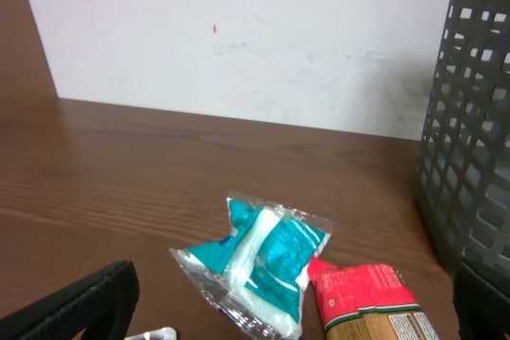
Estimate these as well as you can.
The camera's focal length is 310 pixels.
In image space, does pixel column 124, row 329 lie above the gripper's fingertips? no
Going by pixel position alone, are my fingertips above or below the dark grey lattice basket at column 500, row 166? below
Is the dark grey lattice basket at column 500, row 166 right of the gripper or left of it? right
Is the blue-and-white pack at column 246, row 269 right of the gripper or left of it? left
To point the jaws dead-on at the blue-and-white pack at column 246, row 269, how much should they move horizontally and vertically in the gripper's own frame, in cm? left 3 cm, down 10 cm
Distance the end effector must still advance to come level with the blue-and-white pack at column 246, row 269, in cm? 10 cm
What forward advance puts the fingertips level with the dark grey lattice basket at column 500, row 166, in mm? 135 mm
